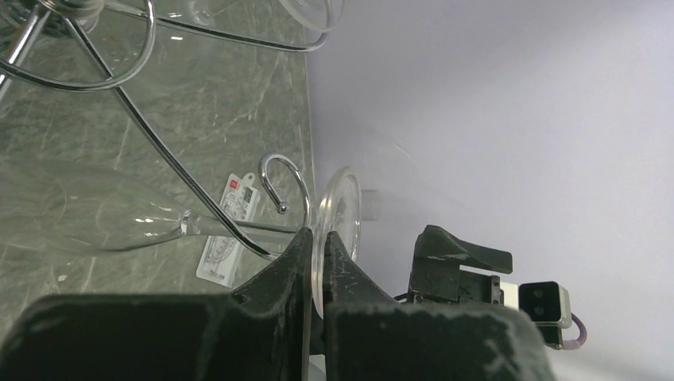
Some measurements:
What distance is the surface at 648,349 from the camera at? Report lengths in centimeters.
61.2 centimeters
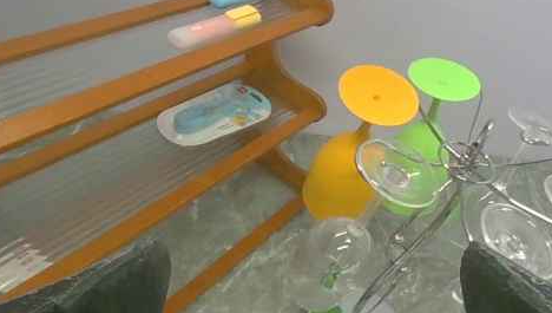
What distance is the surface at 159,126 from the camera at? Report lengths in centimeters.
61.9 centimeters
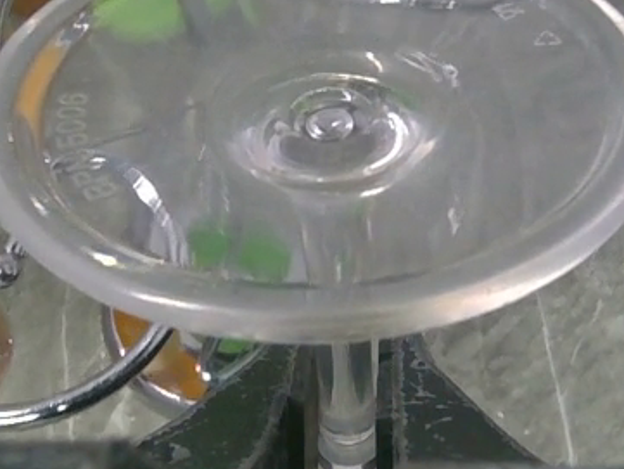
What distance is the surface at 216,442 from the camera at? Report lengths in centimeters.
8.2 centimeters
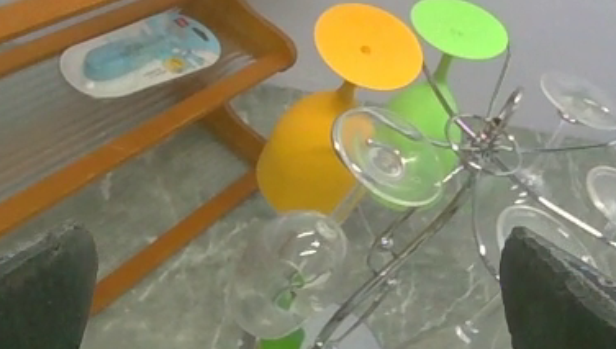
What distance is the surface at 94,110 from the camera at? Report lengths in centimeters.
61.7 centimeters
